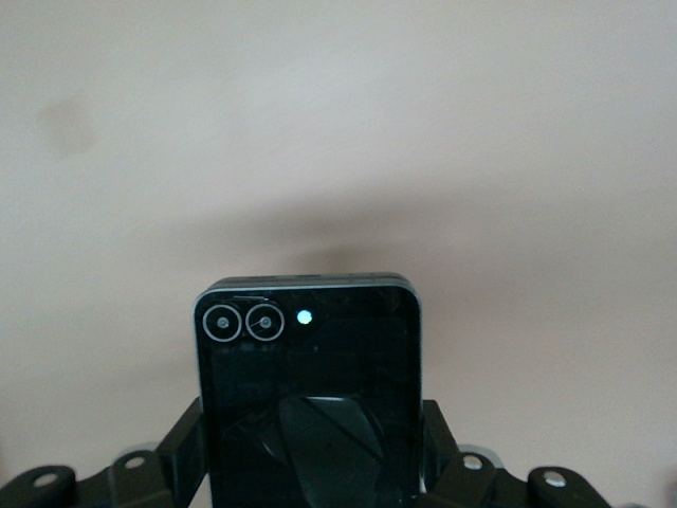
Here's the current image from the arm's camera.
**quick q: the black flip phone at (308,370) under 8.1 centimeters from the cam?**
no

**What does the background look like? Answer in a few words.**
a plain, pale off-white surface

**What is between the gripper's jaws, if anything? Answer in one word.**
phone

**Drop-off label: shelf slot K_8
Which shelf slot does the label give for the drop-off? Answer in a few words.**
shelf slot K_8

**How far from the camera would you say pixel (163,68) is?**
approximately 23.4 centimeters

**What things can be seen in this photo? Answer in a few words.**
a black phone, black gripper jaws, a pale plain surface

